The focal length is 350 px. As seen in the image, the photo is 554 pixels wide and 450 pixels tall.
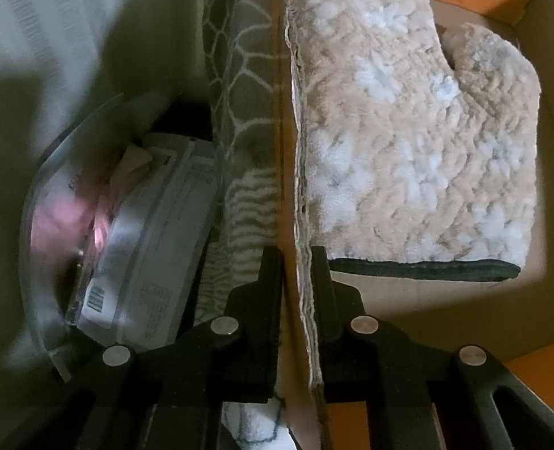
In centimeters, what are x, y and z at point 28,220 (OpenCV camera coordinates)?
(-24.1, 0.6, 27.7)

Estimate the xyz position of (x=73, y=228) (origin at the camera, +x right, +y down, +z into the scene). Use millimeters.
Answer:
(-266, 14, 405)

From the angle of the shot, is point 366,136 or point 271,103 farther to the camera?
point 271,103

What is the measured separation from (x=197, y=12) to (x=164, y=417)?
39.4cm

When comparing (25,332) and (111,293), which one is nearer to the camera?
(25,332)

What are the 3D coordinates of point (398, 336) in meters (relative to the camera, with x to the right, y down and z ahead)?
(0.028, 0.028, 0.078)

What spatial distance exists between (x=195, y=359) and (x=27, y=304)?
31.1cm

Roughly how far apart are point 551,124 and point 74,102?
440 mm

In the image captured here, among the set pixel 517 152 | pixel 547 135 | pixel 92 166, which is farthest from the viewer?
pixel 92 166

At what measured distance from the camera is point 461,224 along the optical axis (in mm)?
147

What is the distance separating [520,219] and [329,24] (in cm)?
14.3

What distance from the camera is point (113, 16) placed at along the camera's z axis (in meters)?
0.272

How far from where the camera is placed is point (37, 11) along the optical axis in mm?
172

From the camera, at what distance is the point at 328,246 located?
138 mm

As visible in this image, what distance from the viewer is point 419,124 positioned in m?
0.156

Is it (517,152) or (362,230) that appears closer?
(362,230)

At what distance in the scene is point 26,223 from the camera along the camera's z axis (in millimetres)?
276

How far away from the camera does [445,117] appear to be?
16.4cm

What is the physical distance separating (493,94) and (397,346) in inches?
6.68

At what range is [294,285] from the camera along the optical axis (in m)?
0.097

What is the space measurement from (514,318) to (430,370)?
157 millimetres

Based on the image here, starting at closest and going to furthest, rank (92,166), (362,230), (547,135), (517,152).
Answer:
(362,230) → (517,152) → (547,135) → (92,166)

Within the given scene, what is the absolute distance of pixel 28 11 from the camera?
0.544 feet
